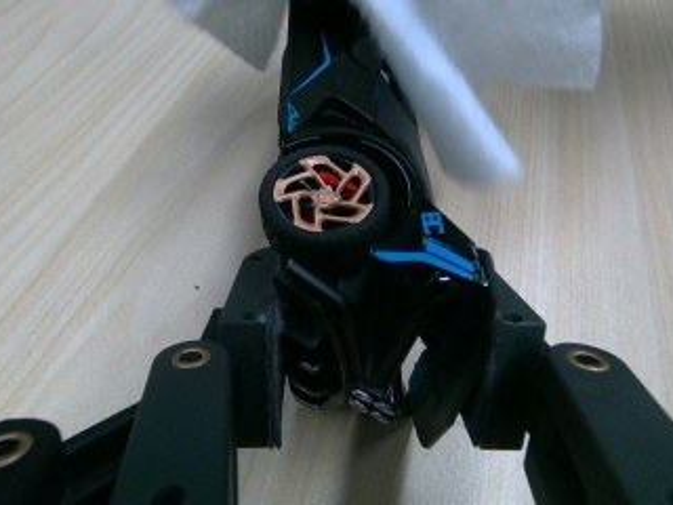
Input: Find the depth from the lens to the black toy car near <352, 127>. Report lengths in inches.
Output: 3.9 inches
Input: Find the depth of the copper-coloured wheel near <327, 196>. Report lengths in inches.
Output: 3.5 inches
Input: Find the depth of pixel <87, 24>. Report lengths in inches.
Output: 8.6 inches
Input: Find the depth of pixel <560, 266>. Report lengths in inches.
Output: 6.0 inches
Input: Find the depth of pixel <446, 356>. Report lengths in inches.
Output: 3.2 inches
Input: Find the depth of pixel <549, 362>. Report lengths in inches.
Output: 2.7 inches
